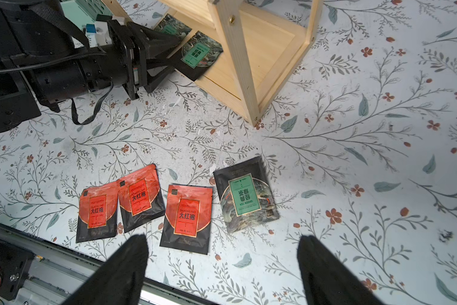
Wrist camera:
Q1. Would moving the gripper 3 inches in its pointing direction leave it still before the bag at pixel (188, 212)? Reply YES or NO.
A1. YES

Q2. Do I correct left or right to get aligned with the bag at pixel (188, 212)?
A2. left

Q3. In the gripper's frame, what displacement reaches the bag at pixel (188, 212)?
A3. 2.4 inches left / 6.5 inches down / 6.7 inches forward

